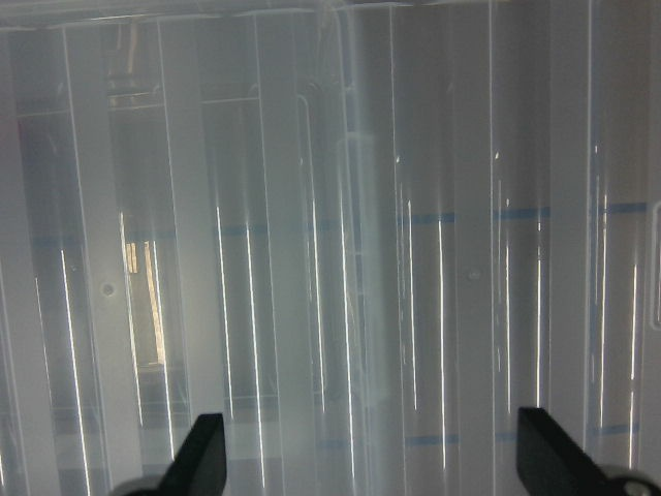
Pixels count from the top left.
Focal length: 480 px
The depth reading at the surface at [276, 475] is 52.6cm.
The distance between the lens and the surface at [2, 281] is 50.0cm.
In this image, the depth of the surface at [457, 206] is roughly 49.3cm.
